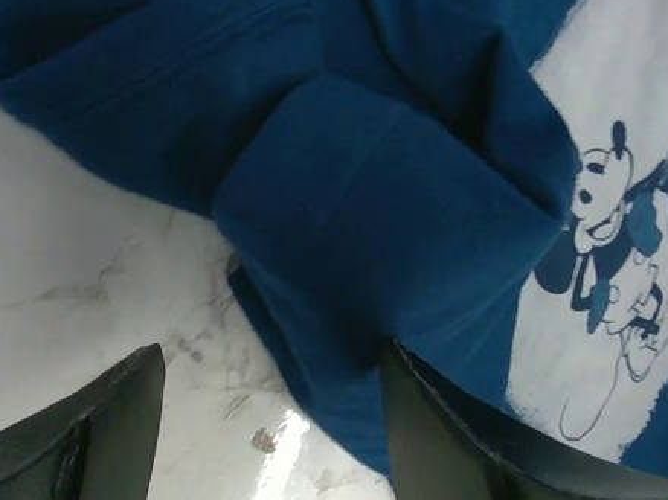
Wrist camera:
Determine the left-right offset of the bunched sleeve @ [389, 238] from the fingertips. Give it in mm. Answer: 28 mm to the right.
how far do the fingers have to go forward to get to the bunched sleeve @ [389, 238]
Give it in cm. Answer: 1.7 cm.
